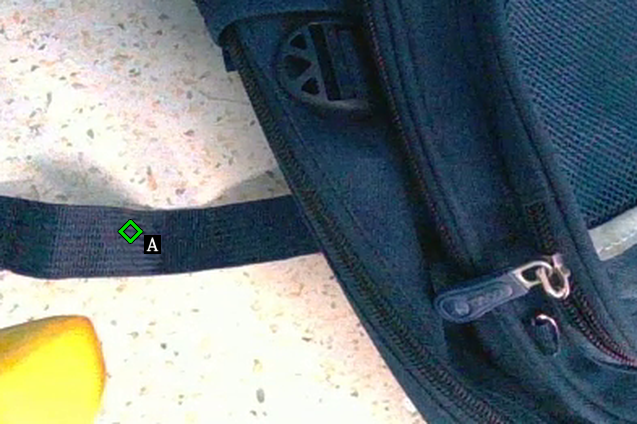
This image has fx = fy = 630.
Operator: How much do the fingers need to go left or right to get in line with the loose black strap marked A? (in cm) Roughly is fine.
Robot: 10 to the left
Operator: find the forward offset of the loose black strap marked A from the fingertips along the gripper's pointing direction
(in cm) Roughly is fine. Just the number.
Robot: 11
